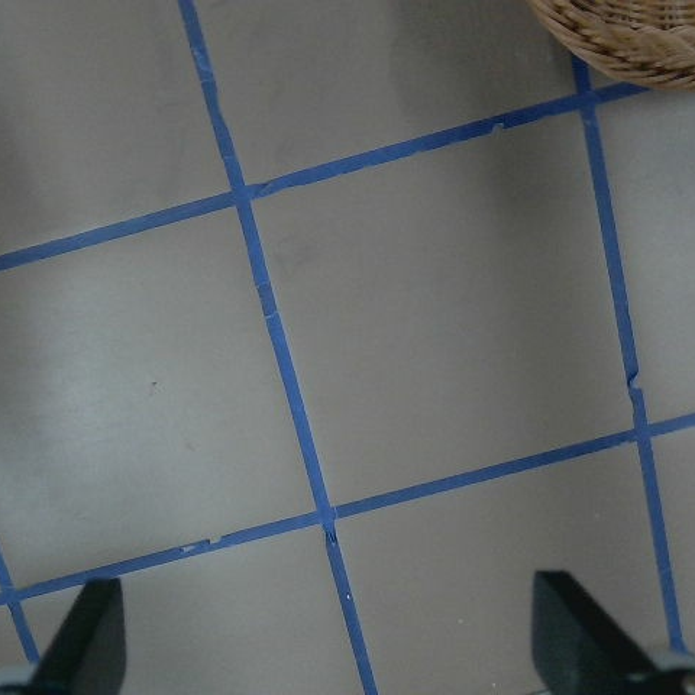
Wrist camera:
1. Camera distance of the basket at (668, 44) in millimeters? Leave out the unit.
401
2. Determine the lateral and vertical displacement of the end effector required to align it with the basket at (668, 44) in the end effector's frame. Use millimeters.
224 to the right; 212 up
